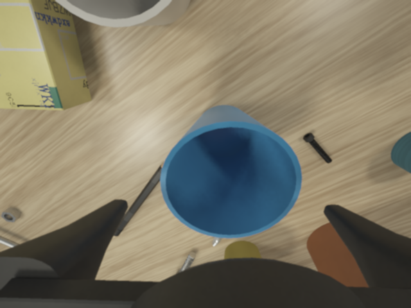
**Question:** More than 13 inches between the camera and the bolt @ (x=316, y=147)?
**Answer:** no

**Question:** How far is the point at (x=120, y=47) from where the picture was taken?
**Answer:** 6.5 inches

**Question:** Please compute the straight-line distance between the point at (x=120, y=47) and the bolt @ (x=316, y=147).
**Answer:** 7.8 inches

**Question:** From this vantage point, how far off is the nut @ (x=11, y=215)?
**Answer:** 9.6 inches

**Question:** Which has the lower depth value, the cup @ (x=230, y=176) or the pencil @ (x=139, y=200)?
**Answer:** the cup

